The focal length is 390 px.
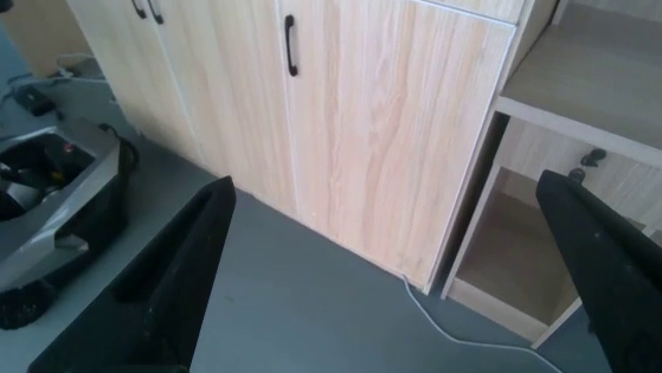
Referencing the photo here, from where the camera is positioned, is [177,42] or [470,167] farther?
[177,42]

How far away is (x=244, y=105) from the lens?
93.0 cm

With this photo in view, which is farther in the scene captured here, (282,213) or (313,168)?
(282,213)

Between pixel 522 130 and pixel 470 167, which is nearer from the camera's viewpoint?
pixel 522 130

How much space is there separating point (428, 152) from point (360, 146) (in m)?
0.147

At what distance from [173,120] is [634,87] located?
109.7cm

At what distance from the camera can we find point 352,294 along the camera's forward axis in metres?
1.014

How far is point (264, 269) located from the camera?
105.9 centimetres

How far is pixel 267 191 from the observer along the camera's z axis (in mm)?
1120

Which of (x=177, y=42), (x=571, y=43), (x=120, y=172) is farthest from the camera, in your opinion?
(x=120, y=172)

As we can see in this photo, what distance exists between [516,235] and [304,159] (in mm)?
605

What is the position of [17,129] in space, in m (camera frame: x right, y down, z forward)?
(-1.079, -0.195, 1.390)

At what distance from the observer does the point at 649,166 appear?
0.523 meters

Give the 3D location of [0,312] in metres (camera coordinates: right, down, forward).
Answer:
(-0.771, 0.293, 0.926)

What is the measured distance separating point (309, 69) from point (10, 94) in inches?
54.77

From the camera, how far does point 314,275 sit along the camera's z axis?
3.442 feet

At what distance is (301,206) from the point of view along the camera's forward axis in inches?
42.00

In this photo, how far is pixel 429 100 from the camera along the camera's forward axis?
25.38 inches

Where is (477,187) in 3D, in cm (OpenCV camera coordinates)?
(29.6, 0.4, 77.1)

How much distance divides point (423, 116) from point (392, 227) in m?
0.321

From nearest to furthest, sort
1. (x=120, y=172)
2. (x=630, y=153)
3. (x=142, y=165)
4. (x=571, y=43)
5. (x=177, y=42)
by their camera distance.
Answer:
1. (x=630, y=153)
2. (x=571, y=43)
3. (x=177, y=42)
4. (x=120, y=172)
5. (x=142, y=165)

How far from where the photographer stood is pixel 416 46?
23.71 inches

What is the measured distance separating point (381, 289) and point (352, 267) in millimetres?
102
